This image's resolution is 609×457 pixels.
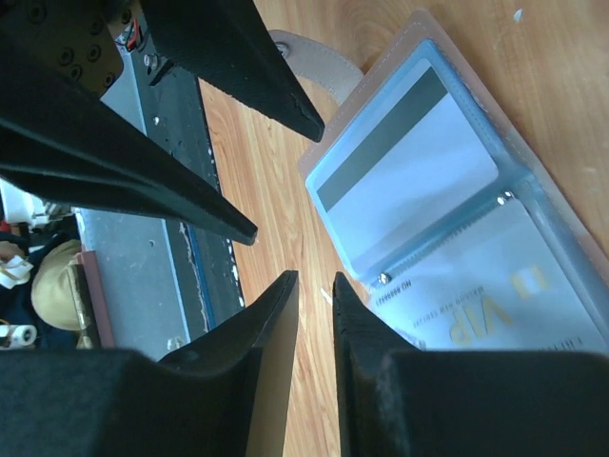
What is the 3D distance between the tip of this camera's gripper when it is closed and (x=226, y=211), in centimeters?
4.0

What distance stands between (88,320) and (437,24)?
0.659 metres

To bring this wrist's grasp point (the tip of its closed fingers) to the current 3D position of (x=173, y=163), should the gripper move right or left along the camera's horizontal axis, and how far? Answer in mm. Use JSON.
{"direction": "left", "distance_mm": 41}

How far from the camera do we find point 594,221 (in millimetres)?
125

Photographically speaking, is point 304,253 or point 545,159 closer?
point 545,159

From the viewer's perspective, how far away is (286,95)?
143 millimetres

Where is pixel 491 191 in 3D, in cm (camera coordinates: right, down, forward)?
(6.4, -1.3, 13.7)

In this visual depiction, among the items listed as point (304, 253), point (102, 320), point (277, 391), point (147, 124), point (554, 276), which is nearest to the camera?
point (277, 391)

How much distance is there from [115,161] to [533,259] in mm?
127

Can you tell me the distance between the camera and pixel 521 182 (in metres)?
0.131

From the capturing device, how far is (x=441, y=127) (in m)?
0.146

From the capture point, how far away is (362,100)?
183 mm

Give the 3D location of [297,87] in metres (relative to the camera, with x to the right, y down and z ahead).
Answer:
(-0.002, -0.050, 0.144)

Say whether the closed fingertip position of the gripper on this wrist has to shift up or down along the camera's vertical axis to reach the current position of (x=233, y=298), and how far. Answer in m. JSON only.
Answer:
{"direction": "down", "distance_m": 0.037}

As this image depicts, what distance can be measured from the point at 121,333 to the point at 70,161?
571 mm

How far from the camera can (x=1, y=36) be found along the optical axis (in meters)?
0.088

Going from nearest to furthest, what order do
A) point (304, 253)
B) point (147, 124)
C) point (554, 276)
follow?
point (554, 276) → point (304, 253) → point (147, 124)

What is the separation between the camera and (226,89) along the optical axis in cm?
15.8

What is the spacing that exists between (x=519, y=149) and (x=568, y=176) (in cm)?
1.8

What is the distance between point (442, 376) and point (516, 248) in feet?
0.379

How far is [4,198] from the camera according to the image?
2.942 ft

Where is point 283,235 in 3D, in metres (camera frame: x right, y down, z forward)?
(-0.013, 0.005, 0.264)

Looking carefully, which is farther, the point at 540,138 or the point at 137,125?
the point at 137,125

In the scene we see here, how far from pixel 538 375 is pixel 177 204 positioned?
11.8 centimetres

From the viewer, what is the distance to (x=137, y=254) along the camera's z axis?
0.507 metres

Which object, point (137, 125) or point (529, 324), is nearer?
point (529, 324)

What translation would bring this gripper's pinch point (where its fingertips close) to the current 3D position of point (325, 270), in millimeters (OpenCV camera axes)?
(9, 6, 86)
